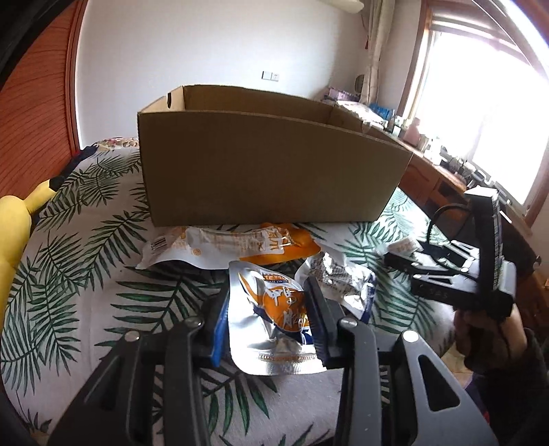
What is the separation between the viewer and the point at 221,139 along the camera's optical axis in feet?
0.512

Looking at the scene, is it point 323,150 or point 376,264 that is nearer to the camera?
point 323,150

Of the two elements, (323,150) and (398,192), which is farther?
(398,192)

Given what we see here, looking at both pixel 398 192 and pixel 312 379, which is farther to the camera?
pixel 398 192

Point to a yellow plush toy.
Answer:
[14, 233]

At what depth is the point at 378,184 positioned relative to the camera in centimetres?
23.8

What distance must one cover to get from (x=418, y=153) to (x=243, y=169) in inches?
58.42

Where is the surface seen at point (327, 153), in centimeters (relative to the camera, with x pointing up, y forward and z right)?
(7.2, 18.9, 5.1)

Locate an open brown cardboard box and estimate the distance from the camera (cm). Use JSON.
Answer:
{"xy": [268, 165], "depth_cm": 18.5}

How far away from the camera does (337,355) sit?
0.210 ft

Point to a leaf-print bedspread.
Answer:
[86,274]

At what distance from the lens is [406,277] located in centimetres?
22.1

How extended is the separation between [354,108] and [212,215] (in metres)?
1.860

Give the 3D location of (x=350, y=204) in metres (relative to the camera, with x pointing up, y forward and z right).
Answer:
(0.029, 0.252, 0.096)

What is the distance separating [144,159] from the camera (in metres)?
0.148

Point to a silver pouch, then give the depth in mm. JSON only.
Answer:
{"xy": [343, 281], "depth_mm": 176}

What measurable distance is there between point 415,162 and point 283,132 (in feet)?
4.388

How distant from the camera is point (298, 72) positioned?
5.466 feet

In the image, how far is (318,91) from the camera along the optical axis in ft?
6.117

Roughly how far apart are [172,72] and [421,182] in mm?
2124

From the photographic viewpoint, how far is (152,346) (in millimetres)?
63
